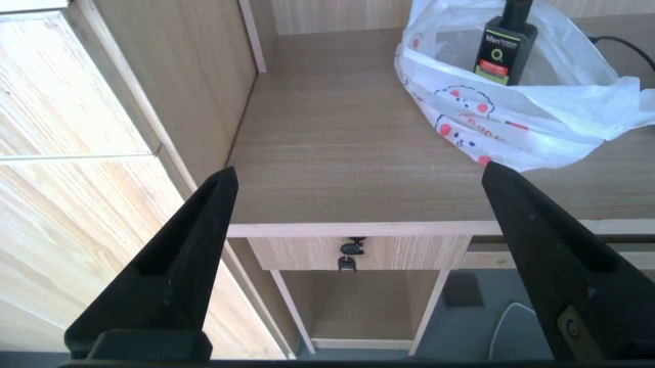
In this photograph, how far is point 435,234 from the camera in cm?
39.0

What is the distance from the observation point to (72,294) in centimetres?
56.2

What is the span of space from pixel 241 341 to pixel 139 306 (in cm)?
75.1

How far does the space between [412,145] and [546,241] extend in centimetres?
37.2

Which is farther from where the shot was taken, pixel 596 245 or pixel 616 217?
pixel 616 217

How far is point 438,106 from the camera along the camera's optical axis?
437mm

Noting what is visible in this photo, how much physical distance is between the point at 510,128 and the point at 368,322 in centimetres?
63.1

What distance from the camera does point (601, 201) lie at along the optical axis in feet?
1.269

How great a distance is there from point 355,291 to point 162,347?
87.3 centimetres

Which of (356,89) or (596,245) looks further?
(356,89)

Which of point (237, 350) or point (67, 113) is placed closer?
point (67, 113)

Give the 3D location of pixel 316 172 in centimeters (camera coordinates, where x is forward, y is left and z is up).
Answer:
(43.5, 1.5, 2.3)

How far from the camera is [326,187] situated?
1.374 ft

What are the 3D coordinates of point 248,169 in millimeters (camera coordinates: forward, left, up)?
(445, 107, 28)

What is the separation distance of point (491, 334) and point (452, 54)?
0.811m

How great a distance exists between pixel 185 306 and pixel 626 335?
0.099 m

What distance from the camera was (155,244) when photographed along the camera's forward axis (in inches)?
3.53

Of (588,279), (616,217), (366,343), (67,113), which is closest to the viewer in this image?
(588,279)

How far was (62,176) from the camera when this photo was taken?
335 mm

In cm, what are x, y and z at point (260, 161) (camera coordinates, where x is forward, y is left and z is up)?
(45.3, 9.2, 3.9)

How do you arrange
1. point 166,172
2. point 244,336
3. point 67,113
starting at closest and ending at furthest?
1. point 67,113
2. point 166,172
3. point 244,336

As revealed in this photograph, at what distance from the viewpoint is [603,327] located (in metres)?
0.072

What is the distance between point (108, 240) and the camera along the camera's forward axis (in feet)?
1.401
